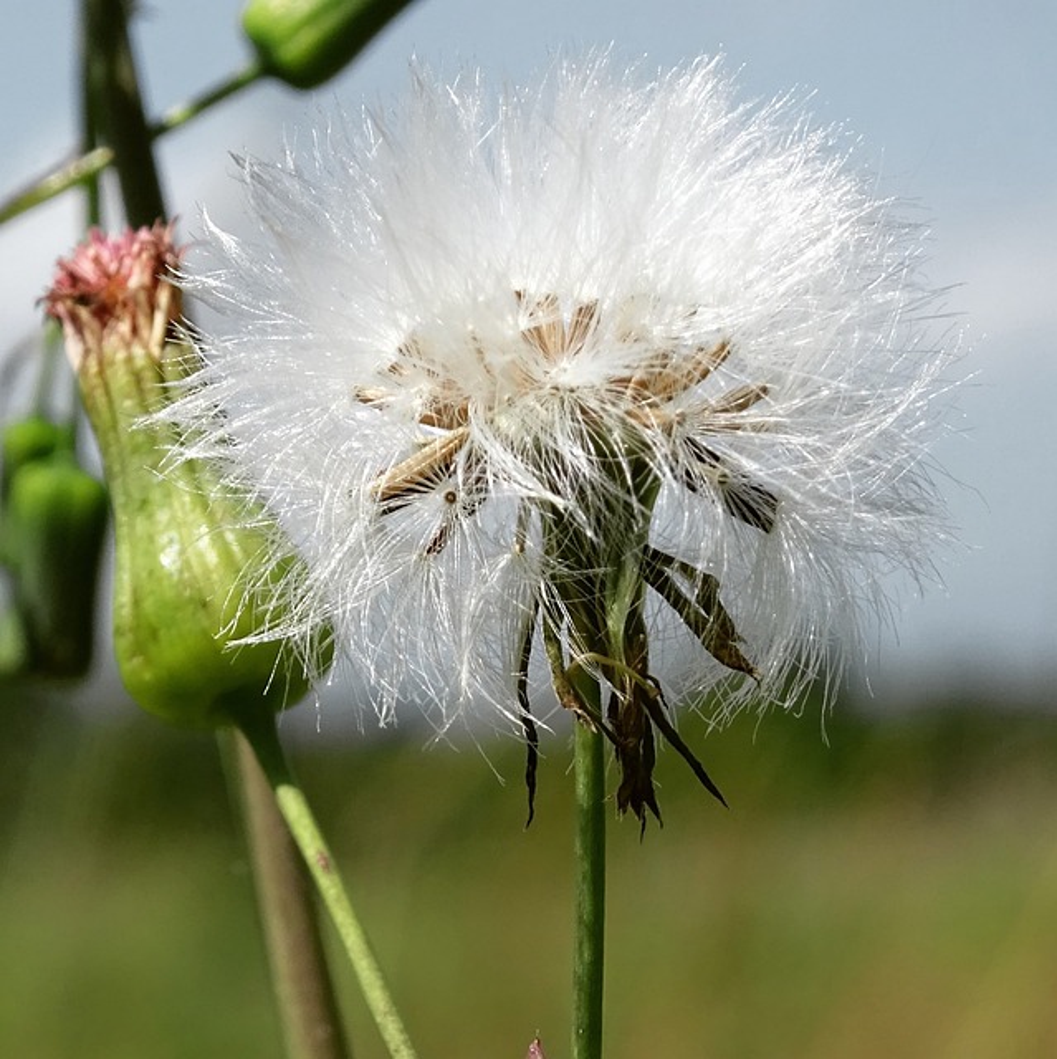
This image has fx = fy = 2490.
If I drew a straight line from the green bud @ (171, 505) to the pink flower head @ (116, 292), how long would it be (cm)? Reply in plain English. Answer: The Euclidean distance from the green bud @ (171, 505) to the pink flower head @ (116, 292) measures 0.7 cm.
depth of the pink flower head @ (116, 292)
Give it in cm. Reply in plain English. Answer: The z-distance from the camera to the pink flower head @ (116, 292) is 7.0 cm.
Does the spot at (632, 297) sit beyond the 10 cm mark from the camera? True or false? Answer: false
